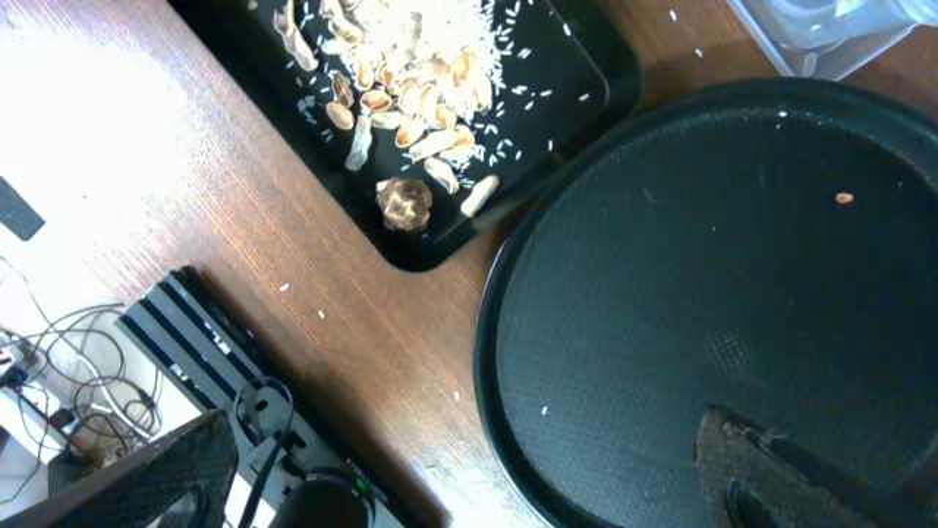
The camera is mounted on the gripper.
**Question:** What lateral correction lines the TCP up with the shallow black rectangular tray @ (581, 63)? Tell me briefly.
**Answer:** Best guess: 7.1 cm to the right.

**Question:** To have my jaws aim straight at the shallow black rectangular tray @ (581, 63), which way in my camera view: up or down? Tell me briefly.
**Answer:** Should be up.

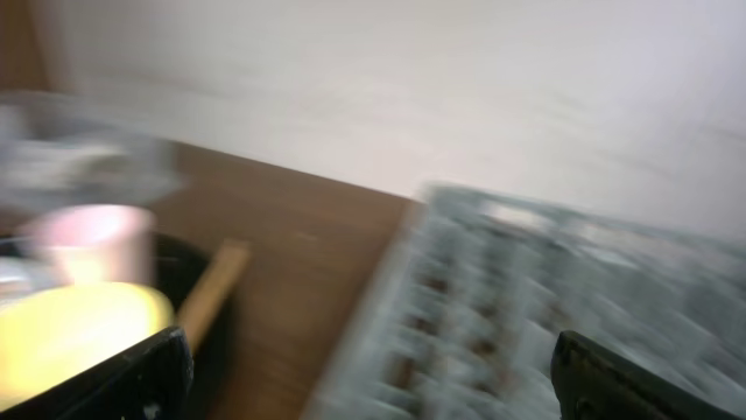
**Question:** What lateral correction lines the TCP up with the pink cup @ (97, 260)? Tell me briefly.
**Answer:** Best guess: 22.3 cm to the left.

